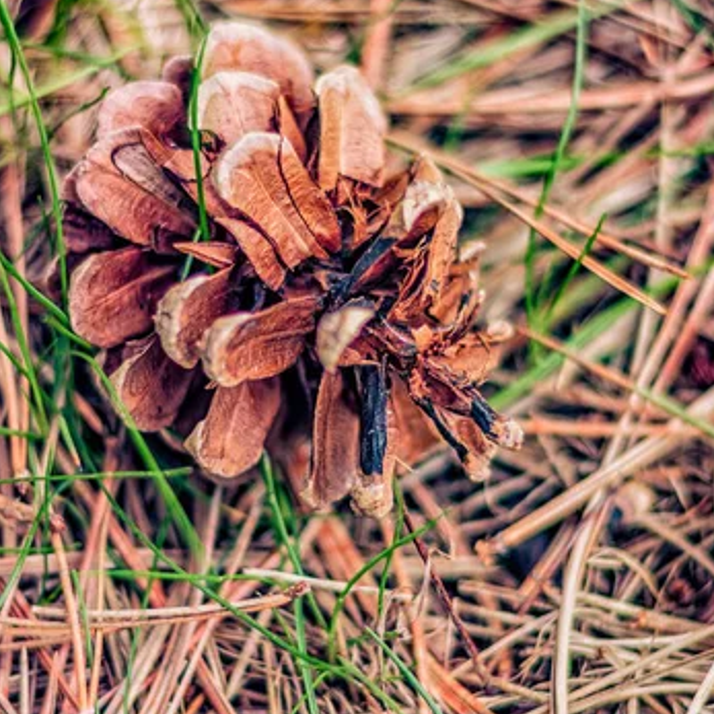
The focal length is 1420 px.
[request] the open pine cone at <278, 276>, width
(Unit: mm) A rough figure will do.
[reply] 43
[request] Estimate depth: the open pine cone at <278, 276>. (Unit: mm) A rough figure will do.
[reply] 157
